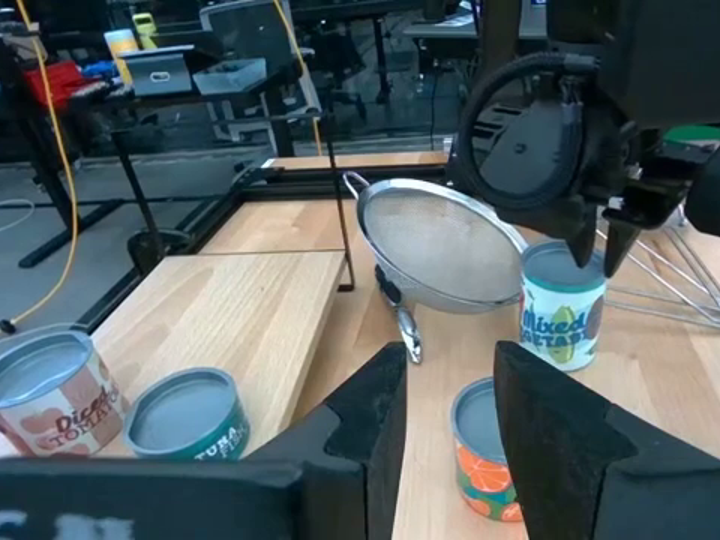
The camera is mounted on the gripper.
The side-to-side move that centers the gripper on the can at (50, 399) is 21.1 cm left.
The sieve is located 37.7 cm from the end effector's fingertips.
The up/down move of the end effector in its own frame that lines it up with the can at (50, 399) is 10.4 cm down.
